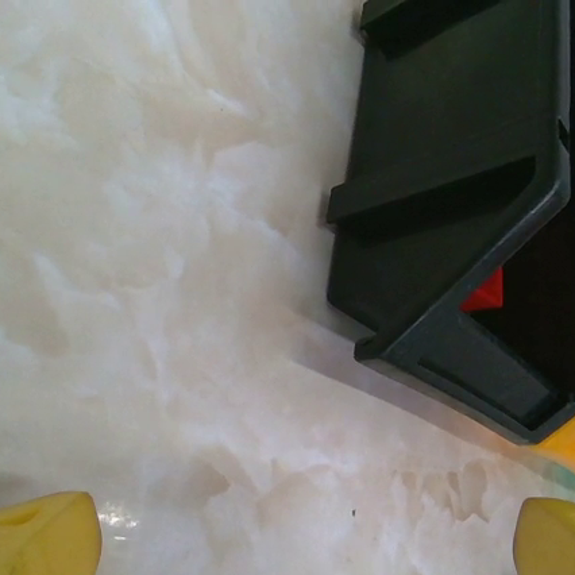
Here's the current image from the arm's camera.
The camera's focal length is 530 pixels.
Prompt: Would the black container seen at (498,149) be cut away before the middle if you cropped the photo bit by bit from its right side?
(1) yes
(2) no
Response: (1)

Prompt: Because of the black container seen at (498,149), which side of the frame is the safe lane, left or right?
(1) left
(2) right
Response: (1)

